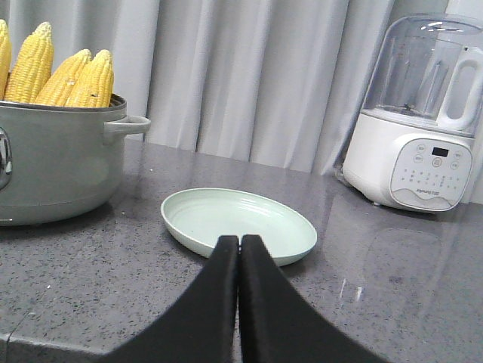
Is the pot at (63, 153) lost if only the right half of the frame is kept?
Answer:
Yes
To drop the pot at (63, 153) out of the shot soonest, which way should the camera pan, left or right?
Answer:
Right
